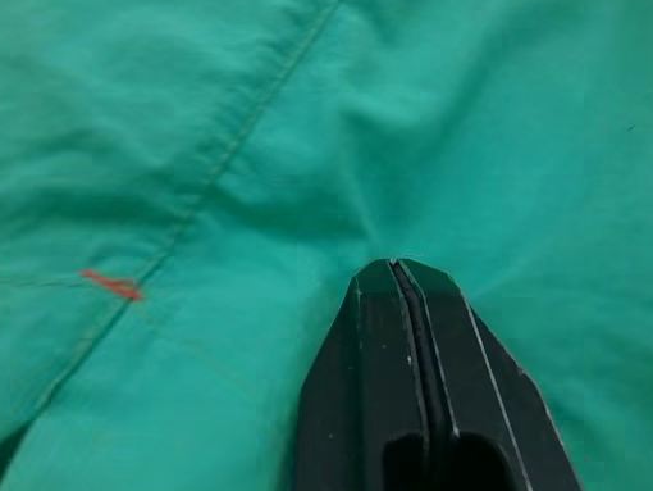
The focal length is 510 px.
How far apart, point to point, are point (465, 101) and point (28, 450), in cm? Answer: About 9.8 cm.
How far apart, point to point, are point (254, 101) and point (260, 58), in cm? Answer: About 0.9 cm.
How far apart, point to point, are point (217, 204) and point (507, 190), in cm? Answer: About 5.8 cm.
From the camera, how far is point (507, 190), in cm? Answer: 10.2 cm, roughly.
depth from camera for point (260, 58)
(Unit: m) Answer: 0.096 m, roughly.
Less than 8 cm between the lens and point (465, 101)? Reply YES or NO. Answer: NO
